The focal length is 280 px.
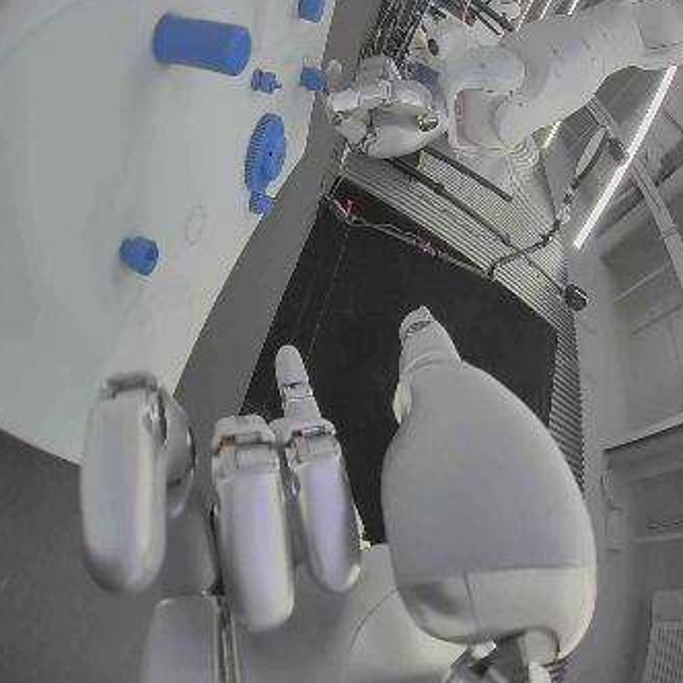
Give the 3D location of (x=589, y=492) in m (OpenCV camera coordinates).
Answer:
(1.581, 0.735, 1.196)

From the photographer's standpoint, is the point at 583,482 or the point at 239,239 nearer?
the point at 239,239

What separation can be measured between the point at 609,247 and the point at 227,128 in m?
4.050

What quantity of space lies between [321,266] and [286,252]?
470 mm

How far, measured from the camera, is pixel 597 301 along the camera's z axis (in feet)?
6.169

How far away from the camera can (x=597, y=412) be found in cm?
143.2

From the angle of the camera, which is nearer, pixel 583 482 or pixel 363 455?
pixel 363 455

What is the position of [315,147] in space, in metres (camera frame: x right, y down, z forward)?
(-0.050, -0.274, 0.452)

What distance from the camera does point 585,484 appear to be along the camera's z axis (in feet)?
3.977

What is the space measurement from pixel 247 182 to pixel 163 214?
112 mm

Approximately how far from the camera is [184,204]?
6.35 inches

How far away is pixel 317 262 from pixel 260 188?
75.6cm

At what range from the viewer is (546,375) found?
1.174m

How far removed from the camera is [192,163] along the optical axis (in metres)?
0.153

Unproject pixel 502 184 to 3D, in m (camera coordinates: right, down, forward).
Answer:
(0.415, -0.351, 0.623)

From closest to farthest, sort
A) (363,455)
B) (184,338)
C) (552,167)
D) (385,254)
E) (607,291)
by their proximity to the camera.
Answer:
(184,338) → (363,455) → (385,254) → (607,291) → (552,167)

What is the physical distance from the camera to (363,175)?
1266 mm

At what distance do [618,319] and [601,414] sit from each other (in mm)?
1154

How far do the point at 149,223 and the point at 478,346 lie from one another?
117.8 cm

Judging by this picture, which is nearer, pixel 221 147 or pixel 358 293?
pixel 221 147

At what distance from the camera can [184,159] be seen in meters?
0.143

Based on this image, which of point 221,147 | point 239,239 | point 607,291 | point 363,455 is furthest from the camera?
point 607,291

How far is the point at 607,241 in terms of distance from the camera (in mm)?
2380
